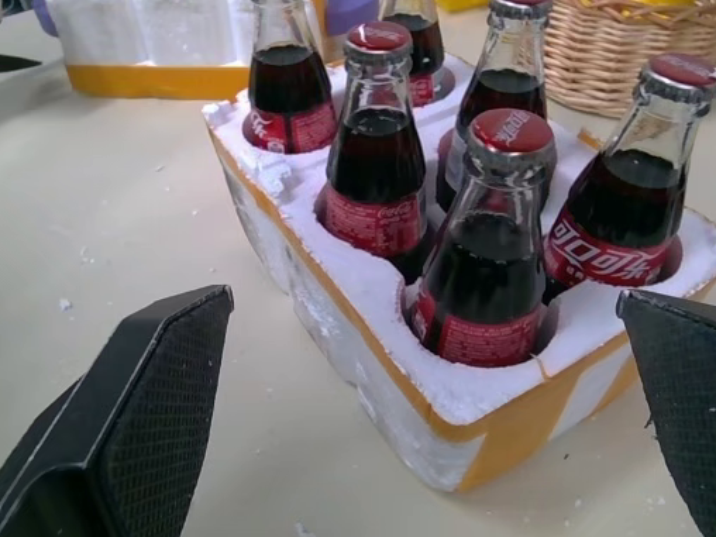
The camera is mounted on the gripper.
camera to point 513,305 distance pls approx. 0.202 m
Point 405,424 is how far from the camera? approx. 0.239 m
Which lies at the greater depth: point 619,221 or point 381,429? point 381,429
What is the Euclidean distance between point 188,433 and point 405,424? approx. 0.173 m
